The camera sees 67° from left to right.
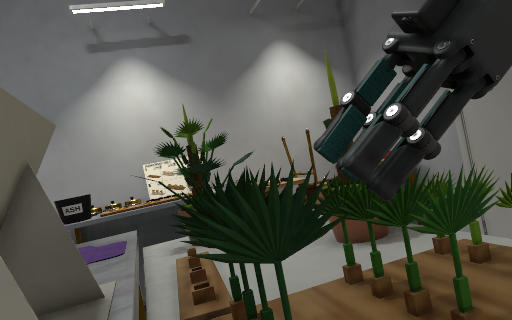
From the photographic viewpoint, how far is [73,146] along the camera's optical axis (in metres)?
2.73

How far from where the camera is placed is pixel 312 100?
10.769 ft

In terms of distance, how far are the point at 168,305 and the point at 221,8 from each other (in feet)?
9.34

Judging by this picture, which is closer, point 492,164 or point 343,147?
point 343,147

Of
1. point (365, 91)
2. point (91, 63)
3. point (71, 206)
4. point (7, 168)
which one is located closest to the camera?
point (365, 91)

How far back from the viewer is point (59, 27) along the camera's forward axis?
2.75 metres

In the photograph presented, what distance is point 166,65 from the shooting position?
2948mm

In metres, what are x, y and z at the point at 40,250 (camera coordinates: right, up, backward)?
(-0.288, -0.121, -0.522)

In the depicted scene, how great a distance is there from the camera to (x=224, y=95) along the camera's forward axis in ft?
10.06

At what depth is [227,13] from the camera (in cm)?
310.9

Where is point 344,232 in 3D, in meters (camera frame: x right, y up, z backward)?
(0.125, -0.103, -0.552)

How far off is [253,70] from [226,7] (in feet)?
1.77

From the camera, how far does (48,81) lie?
8.886 feet

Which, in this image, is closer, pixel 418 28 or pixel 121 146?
pixel 418 28

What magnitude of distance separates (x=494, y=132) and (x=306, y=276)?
6.729 ft

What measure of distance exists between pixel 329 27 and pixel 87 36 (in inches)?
76.63

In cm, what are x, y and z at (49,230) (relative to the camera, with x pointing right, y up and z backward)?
(-27.9, -9.5, -52.6)

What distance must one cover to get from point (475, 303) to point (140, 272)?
2.70m

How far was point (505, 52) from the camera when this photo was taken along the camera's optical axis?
26.9cm

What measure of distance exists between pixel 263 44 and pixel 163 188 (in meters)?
1.42

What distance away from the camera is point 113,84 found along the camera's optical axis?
111.46 inches

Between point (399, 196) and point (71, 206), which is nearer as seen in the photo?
point (399, 196)

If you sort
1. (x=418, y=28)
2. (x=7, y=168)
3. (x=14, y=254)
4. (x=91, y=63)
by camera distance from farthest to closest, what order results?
(x=91, y=63)
(x=14, y=254)
(x=7, y=168)
(x=418, y=28)
